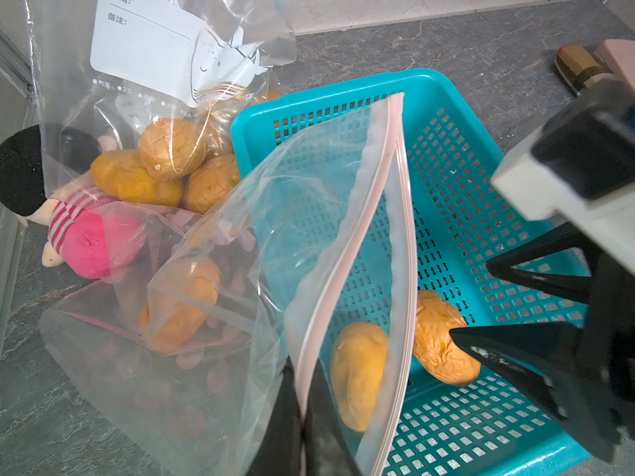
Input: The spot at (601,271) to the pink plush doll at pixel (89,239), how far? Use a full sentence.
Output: The distance from the spot at (601,271) to the pink plush doll at pixel (89,239) is 0.390 metres.
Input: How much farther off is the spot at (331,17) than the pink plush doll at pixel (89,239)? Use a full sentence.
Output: In this image, the spot at (331,17) is behind the pink plush doll at pixel (89,239) by roughly 0.240 metres.
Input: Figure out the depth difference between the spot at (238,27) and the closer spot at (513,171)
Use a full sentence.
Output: The additional distance from the camera to the spot at (238,27), beyond the spot at (513,171), is 0.139 metres.
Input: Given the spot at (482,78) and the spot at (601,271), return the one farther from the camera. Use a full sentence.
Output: As for the spot at (482,78) and the spot at (601,271), the farther away is the spot at (482,78).
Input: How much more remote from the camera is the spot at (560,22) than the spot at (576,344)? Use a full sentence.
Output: The range offset of the spot at (560,22) beyond the spot at (576,344) is 0.432 metres.
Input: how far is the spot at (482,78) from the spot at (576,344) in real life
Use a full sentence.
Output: The spot at (482,78) lies at a distance from the spot at (576,344) of about 0.499 metres.
